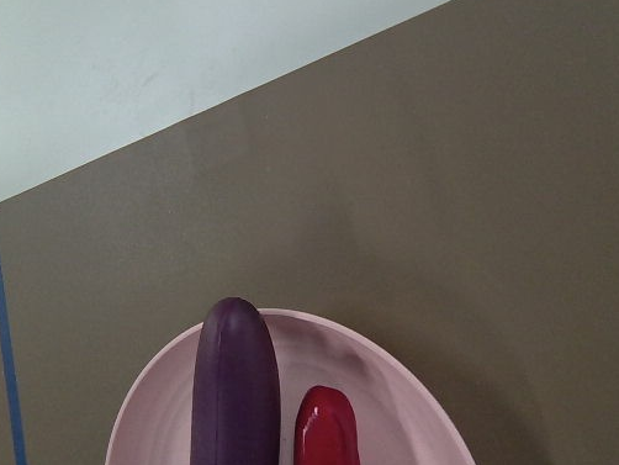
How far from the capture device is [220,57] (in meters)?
0.429

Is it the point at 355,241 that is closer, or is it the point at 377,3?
the point at 355,241

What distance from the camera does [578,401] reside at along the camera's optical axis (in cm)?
23.5

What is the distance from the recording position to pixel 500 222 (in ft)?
0.830

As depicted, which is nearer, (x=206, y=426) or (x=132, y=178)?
(x=206, y=426)

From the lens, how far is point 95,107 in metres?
0.480

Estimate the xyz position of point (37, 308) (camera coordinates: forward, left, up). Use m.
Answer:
(0.369, 0.177, -0.050)

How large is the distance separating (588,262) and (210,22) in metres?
0.324

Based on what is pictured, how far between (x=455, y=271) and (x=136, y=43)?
0.340 m

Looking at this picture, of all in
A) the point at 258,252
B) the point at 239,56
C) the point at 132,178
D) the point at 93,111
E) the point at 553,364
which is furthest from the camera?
the point at 93,111

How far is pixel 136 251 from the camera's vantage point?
0.337 m

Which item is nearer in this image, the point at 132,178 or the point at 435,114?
the point at 435,114

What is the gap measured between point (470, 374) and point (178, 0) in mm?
360

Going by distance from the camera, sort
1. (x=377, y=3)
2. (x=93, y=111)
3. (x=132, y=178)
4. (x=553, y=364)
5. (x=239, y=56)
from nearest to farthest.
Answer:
(x=553, y=364), (x=132, y=178), (x=377, y=3), (x=239, y=56), (x=93, y=111)

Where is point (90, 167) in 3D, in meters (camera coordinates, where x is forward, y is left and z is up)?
(0.357, 0.137, 0.041)

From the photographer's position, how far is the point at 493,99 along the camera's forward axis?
10.16 inches

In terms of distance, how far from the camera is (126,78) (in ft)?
1.539

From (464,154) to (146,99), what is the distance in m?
0.289

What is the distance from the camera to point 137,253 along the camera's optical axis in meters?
0.337

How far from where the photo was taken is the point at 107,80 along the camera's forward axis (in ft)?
1.567

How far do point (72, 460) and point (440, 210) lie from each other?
0.270 meters

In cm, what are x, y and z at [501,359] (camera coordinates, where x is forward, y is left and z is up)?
(24.8, -8.3, -5.5)

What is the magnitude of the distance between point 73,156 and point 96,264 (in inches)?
6.84
